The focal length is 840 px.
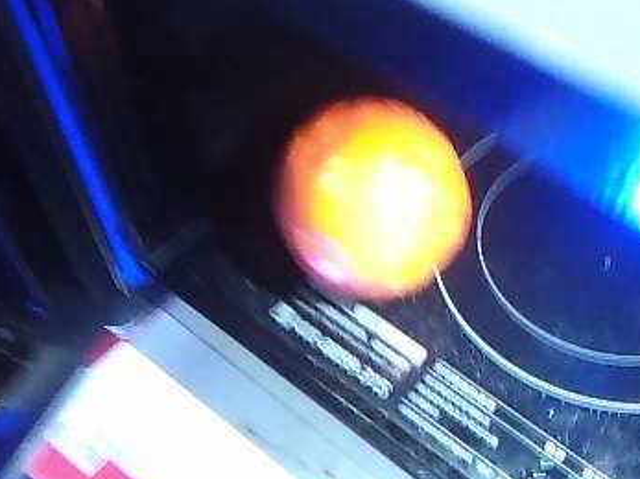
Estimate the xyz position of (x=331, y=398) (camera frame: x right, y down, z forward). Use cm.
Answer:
(0.5, 6.3, 33.3)

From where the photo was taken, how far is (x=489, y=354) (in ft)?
1.10

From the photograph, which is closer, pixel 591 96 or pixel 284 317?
pixel 591 96

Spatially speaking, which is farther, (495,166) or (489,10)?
(495,166)

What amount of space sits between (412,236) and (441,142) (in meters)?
0.04

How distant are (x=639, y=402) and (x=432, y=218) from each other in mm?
113

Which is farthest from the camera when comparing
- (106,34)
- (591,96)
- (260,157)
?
(260,157)

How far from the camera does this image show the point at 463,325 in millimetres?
345

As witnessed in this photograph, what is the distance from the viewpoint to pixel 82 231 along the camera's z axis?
330 millimetres

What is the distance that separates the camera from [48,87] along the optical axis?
27.2 centimetres

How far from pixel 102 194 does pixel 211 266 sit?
6.6cm

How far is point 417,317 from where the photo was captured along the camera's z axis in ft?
1.14

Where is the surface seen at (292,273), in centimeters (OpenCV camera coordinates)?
(-1.2, 1.5, 36.6)

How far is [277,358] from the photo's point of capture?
346 mm

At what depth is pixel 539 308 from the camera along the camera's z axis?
0.35m

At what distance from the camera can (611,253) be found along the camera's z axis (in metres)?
0.36

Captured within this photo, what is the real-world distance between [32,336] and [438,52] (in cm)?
26.5

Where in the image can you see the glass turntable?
[607, 288]
